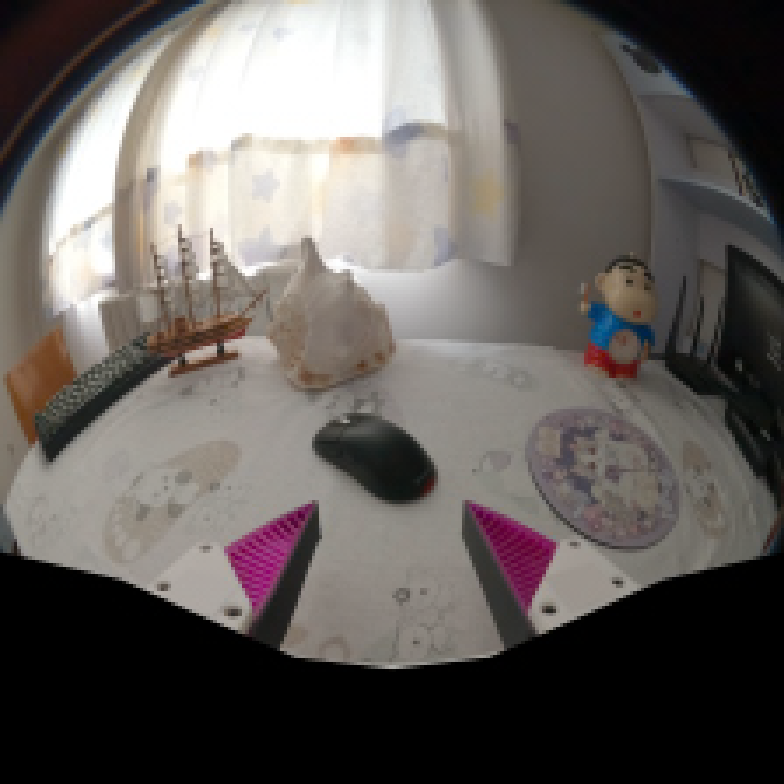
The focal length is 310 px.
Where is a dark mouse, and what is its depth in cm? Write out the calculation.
Position in the image: (372, 449)
Edge pixels: (359, 480), (396, 429)
Size in pixels = sqrt((396 - 359)**2 + (480 - 429)**2) = 63 px
Actual size ~ 5.6 cm
Depth = focal length * actual size / size in pixels = 310 * 5.6 / 63 = 27.6 cm
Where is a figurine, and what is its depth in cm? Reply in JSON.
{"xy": [621, 337], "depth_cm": 40.7}
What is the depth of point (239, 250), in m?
0.587
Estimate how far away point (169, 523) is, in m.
0.196
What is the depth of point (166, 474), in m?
0.243
